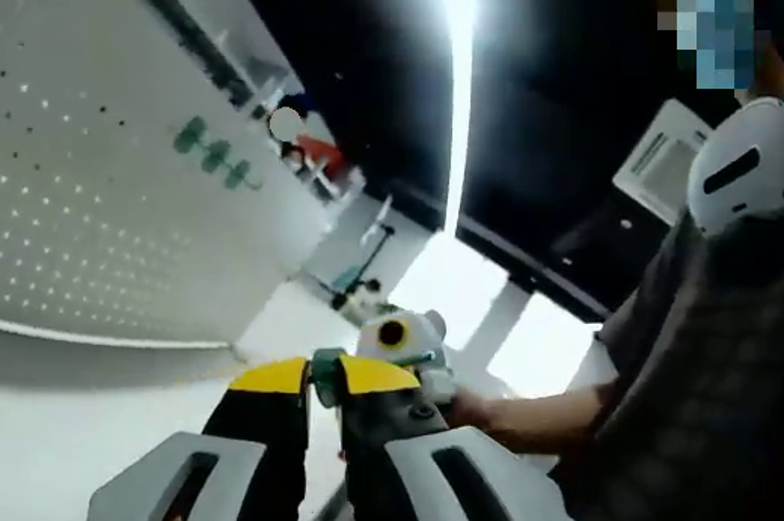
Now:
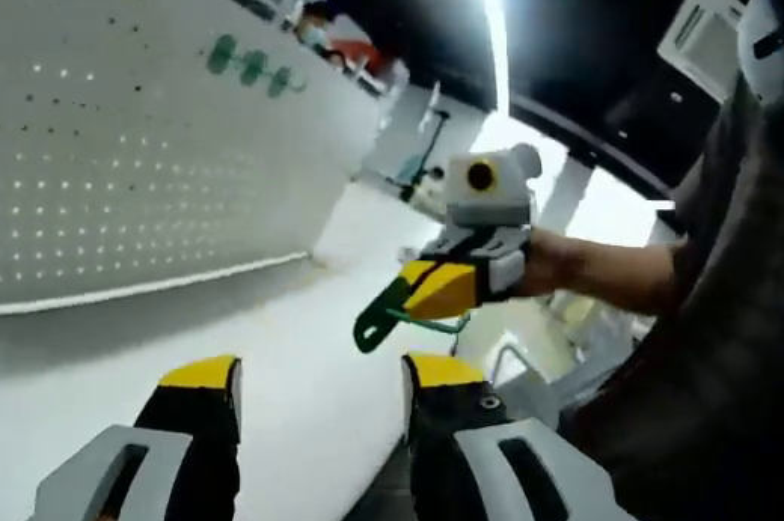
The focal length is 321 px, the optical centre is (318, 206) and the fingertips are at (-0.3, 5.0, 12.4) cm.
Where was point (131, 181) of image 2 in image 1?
[76, 232]
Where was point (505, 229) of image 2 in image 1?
[420, 364]
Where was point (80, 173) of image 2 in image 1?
[31, 207]
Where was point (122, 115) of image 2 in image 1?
[84, 166]
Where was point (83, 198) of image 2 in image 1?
[28, 230]
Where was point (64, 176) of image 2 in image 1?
[15, 204]
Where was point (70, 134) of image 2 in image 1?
[31, 166]
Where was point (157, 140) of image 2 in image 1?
[110, 201]
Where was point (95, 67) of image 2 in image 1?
[74, 109]
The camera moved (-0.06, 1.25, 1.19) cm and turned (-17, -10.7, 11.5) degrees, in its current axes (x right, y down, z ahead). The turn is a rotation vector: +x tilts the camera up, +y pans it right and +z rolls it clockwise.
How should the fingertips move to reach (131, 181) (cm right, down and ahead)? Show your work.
Match in image 1: (76, 232)
Lens distortion: too large to triangulate
Depth by eye ≈ 29.4 cm
Right of the camera ≈ -19.4 cm
Down from the camera ≈ -2.7 cm
Offset = (right, down, depth) - fingertips = (-19.4, -2.7, 29.4) - (-0.3, 5.0, 12.4) = (-19.1, -7.7, 17.0) cm
Is that point where the fingertips would close? no
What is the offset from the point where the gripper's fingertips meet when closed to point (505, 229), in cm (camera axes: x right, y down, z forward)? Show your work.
Match in image 1: (420, 364)
Lens distortion: too large to triangulate
Depth by eye ≈ 21.6 cm
Right of the camera ≈ 14.4 cm
Down from the camera ≈ 1.7 cm
Offset = (right, down, depth) - fingertips = (14.4, 1.7, 21.6) - (-0.3, 5.0, 12.4) = (14.7, -3.3, 9.2) cm
Is that point where the fingertips would close? no
